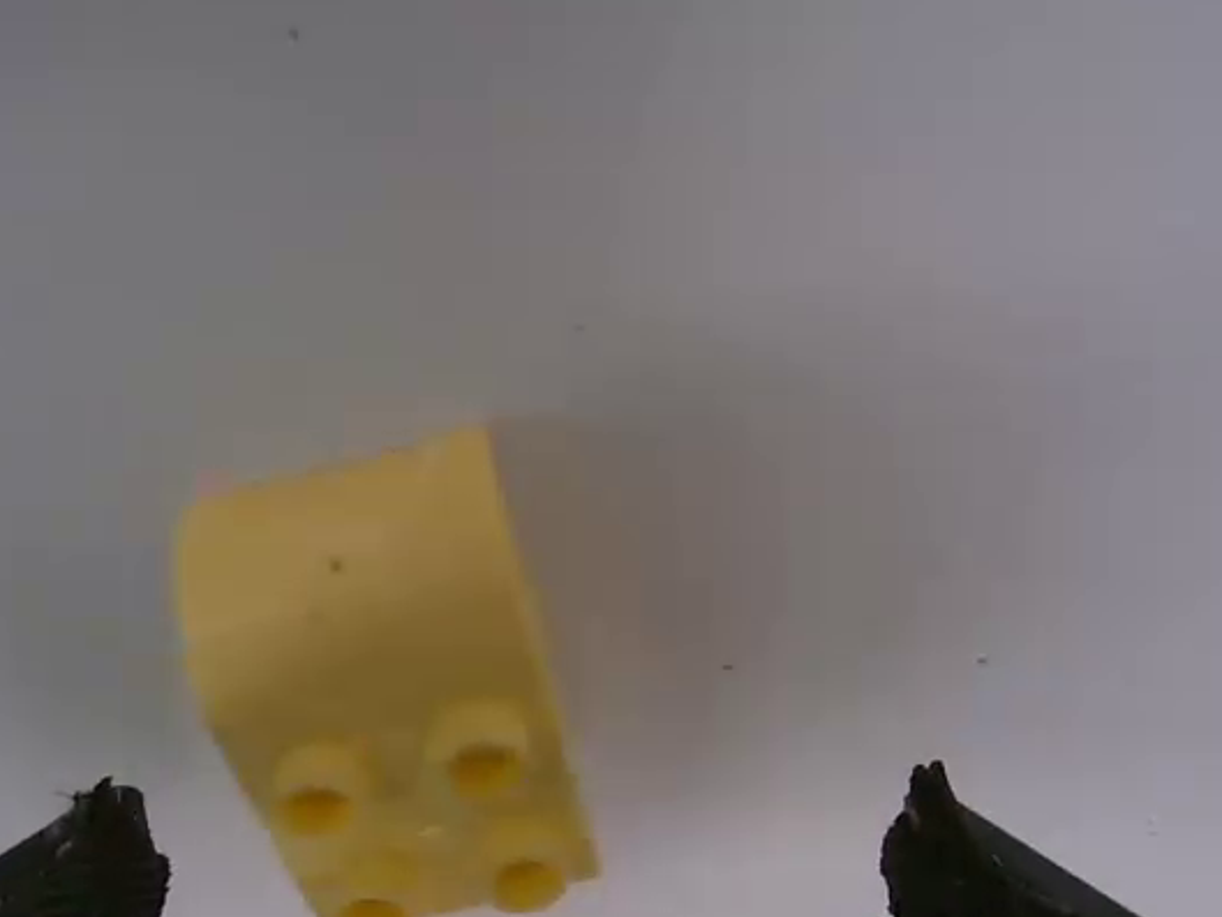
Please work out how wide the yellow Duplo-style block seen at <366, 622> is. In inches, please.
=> 1.3 in.
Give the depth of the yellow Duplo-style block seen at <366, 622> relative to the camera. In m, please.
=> 0.082 m.
